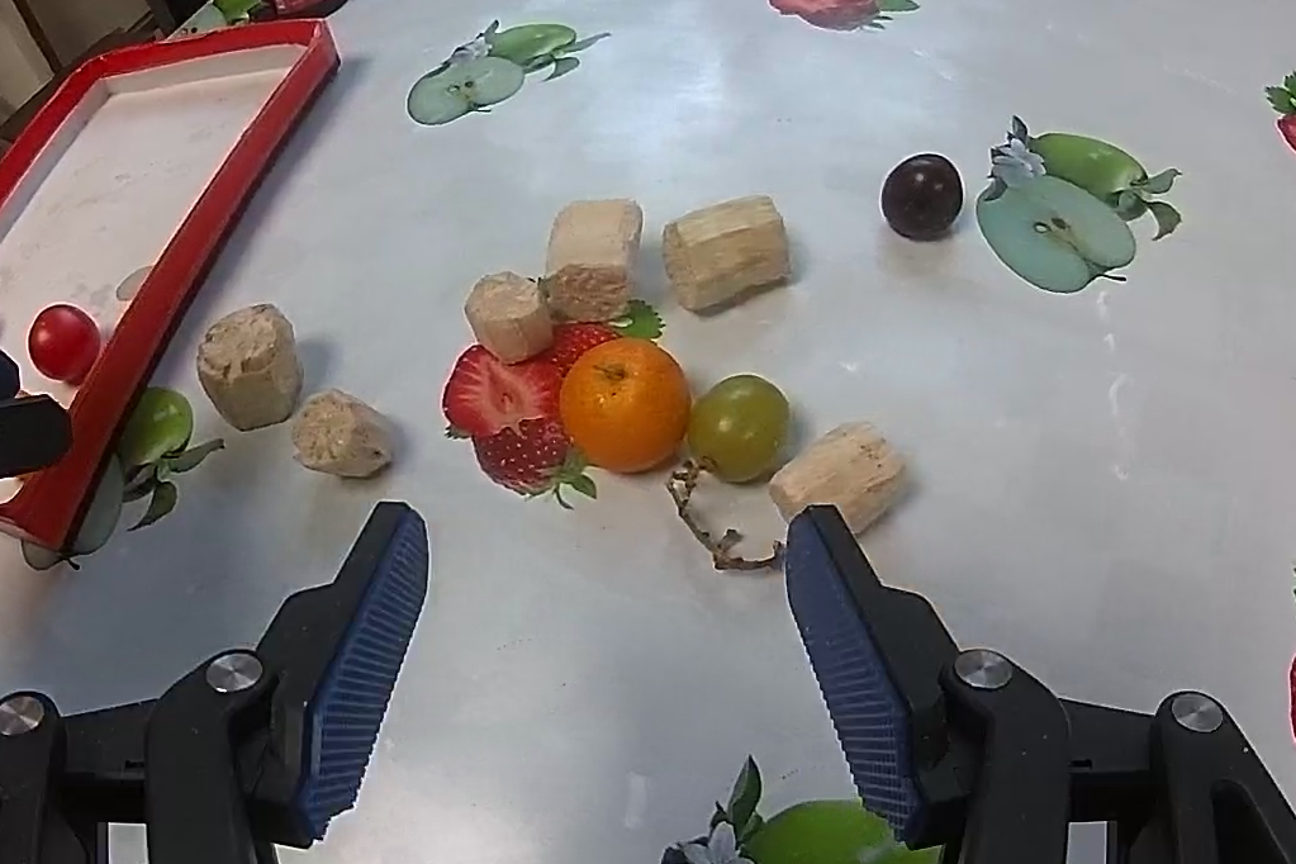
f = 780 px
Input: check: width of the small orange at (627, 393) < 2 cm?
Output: No
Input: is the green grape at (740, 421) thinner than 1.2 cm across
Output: No
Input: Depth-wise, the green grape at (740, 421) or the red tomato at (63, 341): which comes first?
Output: green grape
